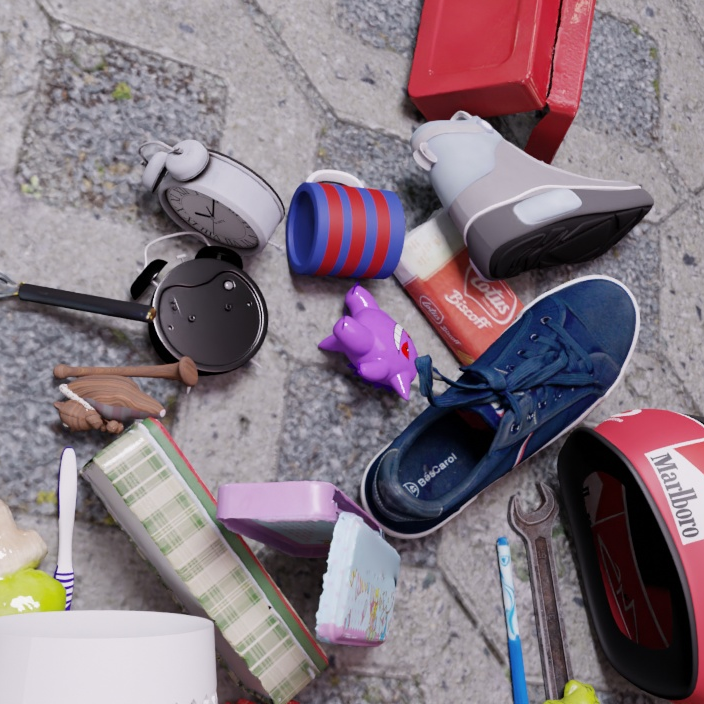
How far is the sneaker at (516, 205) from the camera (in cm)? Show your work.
Edge pixels: (411, 134), (632, 230)
Physical size across the line of sight ≈ 22.1 cm
Size in the image = √((632 − 411)² + (230 − 134)²) = 241 px
Focal length ≈ 920 px
Distance from the camera = focal length × physical size ÷ size in the image = 920 × 22.1 ÷ 241 = 84.4 cm
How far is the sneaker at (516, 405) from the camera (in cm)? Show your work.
Edge pixels: (360, 502), (633, 294)
Physical size across the line of sight ≈ 27.0 cm
Size in the image = √((633 − 360)² + (502 − 294)²) = 343 px
Distance from the camera = focal length × physical size ÷ size in the image = 920 × 27.0 ÷ 343 = 72.4 cm
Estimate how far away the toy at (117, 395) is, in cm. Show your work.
Edge pixels: (55, 378), (198, 370)
Physical size across the line of sight ≈ 10.2 cm
Size in the image = √((198 − 55)² + (378 − 370)²) = 143 px
Distance from the camera = focal length × physical size ÷ size in the image = 920 × 10.2 ÷ 143 = 65.6 cm
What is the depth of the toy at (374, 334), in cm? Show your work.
Edge pixels: (336, 321), (416, 377)
Physical size across the line of sight ≈ 8.0 cm
Size in the image = √((416 − 336)² + (377 − 321)²) = 98 px
Distance from the camera = focal length × physical size ÷ size in the image = 920 × 8.0 ÷ 98 = 75.1 cm
